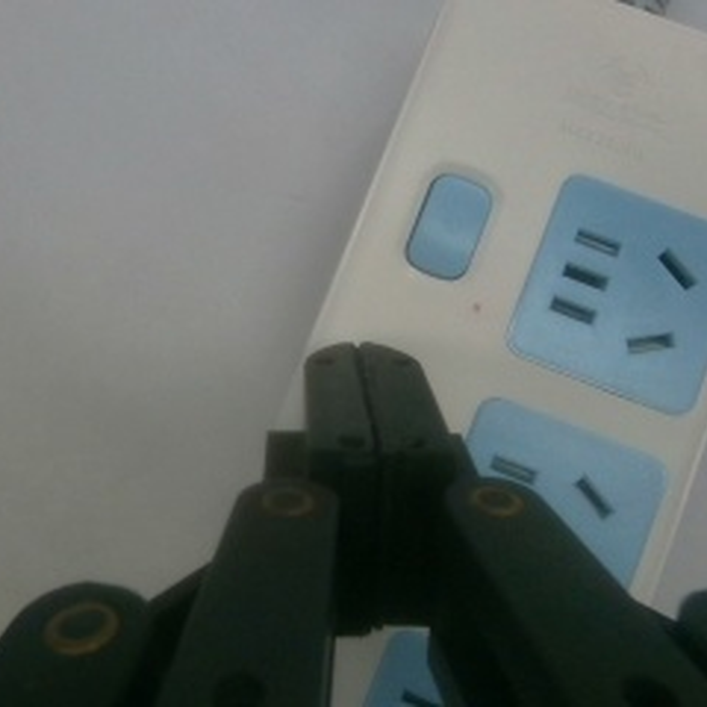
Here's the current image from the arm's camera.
[INFO] the small blue switch at (446, 237) width (real): 1.1cm
[INFO] camera range to the power strip: 11.2cm
[INFO] length estimate for the small blue switch at (446, 237): 1.8cm
